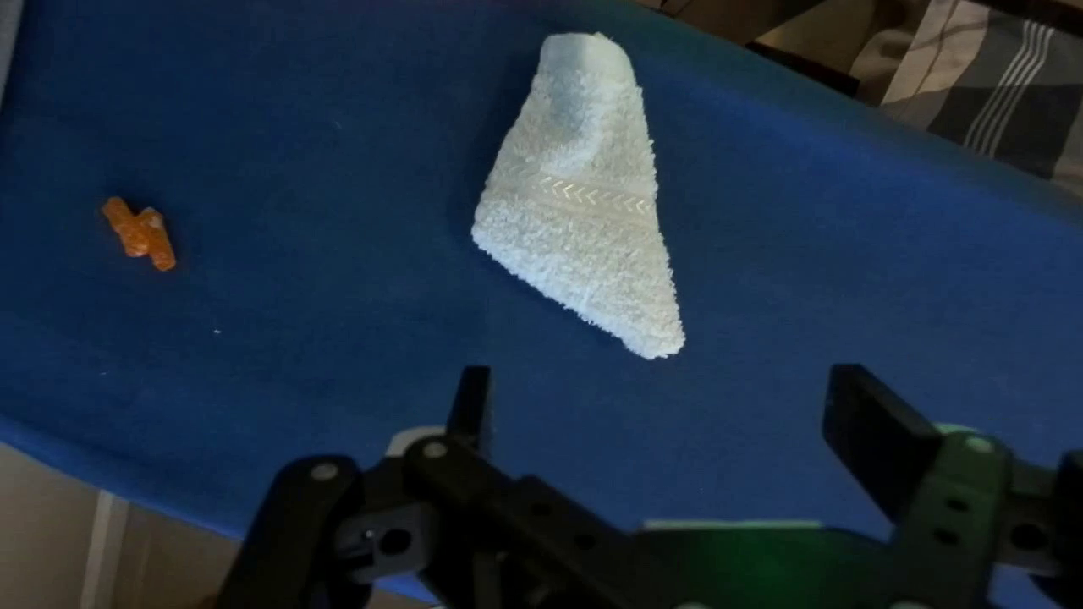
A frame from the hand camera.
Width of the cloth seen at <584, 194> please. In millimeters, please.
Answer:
95 mm.
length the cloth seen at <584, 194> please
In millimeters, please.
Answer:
134 mm.
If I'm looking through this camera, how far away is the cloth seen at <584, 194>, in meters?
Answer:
0.312 m.
